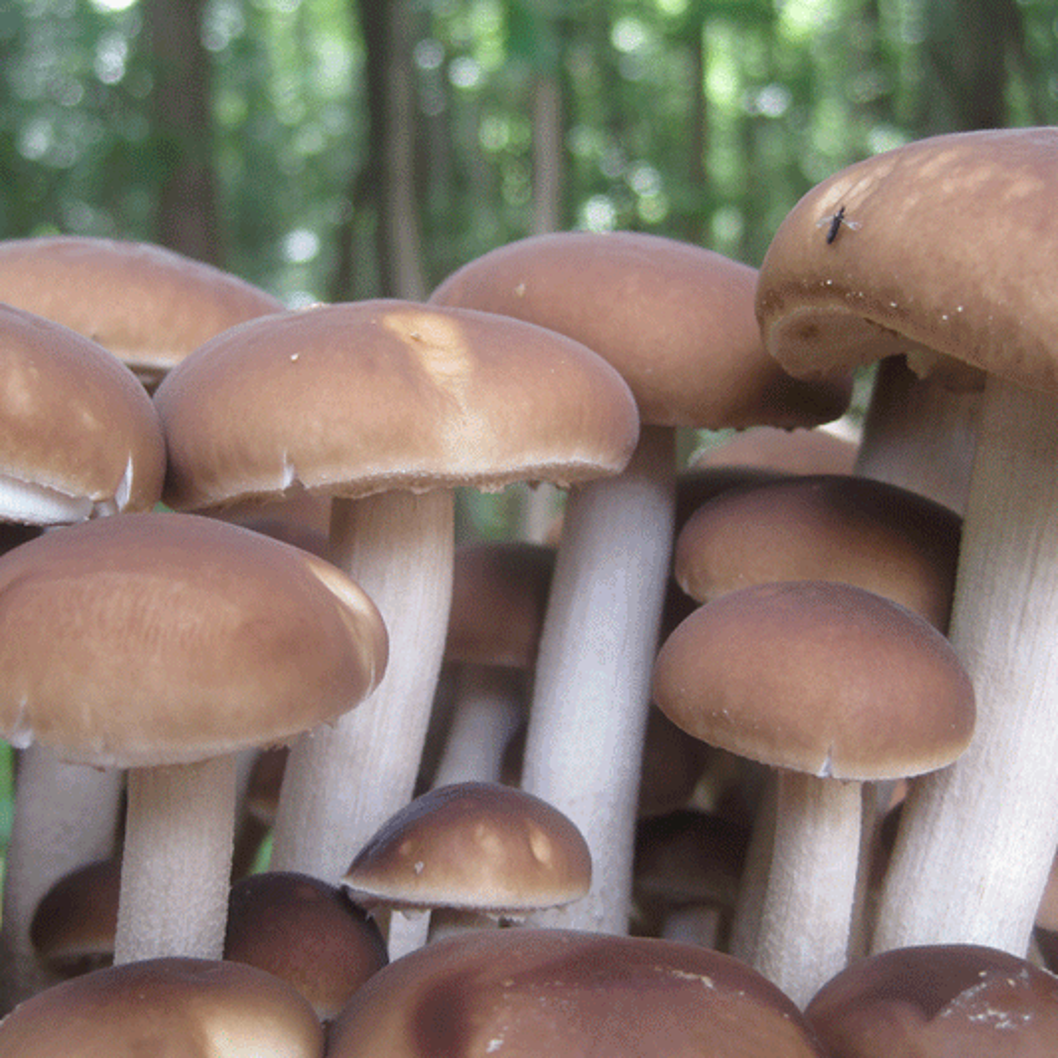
Is the tan mushroom cap near <570, 1001> less than 37cm from the camera?
Answer:
yep
Distance from the tan mushroom cap near <570, 1001> to the cream-colored stem near <602, 669> (cm)?
Answer:
about 8.3cm
Which sits in front relative to the camera, the young mushroom near <816, 737> or the cream-colored stem near <602, 669>?
Answer:
the young mushroom
